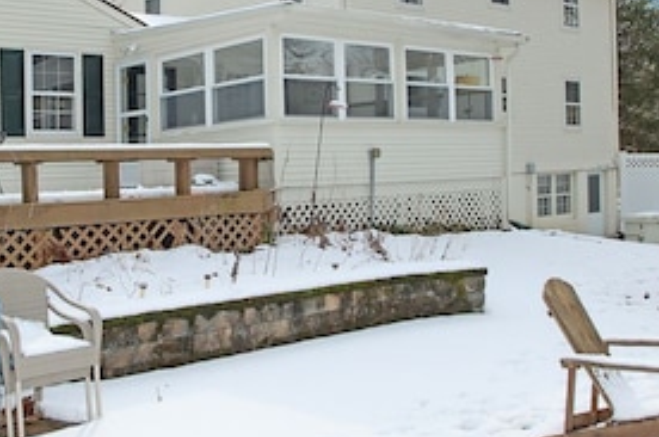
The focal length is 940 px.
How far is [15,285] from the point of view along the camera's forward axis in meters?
5.73

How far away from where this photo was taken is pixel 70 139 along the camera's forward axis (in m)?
13.4

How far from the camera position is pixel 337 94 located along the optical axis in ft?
43.3

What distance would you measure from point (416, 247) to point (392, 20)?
3593 millimetres

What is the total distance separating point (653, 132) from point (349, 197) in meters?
16.2

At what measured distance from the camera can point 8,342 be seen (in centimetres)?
489

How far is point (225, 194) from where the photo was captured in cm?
1023

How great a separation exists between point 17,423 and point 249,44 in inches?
339

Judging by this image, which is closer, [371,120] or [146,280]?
[146,280]

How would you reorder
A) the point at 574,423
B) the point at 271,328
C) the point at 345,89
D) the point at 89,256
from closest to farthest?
the point at 574,423 → the point at 271,328 → the point at 89,256 → the point at 345,89

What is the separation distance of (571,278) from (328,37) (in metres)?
4.52

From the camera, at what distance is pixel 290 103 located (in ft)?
41.4

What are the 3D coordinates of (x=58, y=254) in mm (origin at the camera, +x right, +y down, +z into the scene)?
(-2574, 346, 8731)

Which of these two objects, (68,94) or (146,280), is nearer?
(146,280)

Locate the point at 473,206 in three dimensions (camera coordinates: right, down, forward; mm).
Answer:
(2286, -222, 15509)

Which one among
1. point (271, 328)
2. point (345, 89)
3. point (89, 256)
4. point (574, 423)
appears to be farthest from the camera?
point (345, 89)

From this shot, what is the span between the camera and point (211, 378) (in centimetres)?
636

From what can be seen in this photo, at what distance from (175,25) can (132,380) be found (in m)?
7.79

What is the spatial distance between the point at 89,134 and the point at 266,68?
10.2ft

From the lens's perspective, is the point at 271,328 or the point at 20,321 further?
the point at 271,328

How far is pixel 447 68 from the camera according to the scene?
15.2 m

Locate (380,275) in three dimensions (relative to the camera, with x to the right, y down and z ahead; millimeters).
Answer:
(431, 490, 8449)

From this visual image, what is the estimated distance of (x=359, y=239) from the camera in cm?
1191
